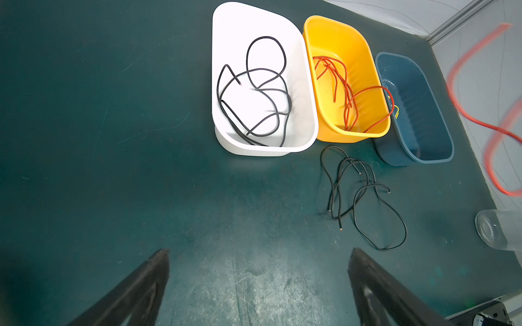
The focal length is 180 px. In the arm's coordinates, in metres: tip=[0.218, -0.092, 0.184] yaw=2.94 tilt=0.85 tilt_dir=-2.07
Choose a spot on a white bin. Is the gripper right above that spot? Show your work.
White bin: at (242, 22)
Where the gripper would land: (215, 238)
Offset right in the image ≈ 0.019 m
Offset up in the image ≈ 0.339 m
Image right, in the arm's axes = (cos(yaw), sin(yaw)) = (cos(2.94), sin(2.94)) = (-0.980, 0.200)
Image up, in the arm's axes = (-sin(yaw), cos(yaw)) = (-0.200, -0.980)
Move = offset right × image right + offset up × image up = 0.019 × (-0.980, 0.200) + 0.339 × (-0.200, -0.980) = (-0.086, -0.328) m
Goal = tip + move = (0.218, -0.092) + (-0.086, -0.328) = (0.132, -0.420) m
Distance to move = √((-0.086)² + (-0.328)²) = 0.339 m
Lined up (within 0.02 m)? 0.339 ≥ 0.02, so no
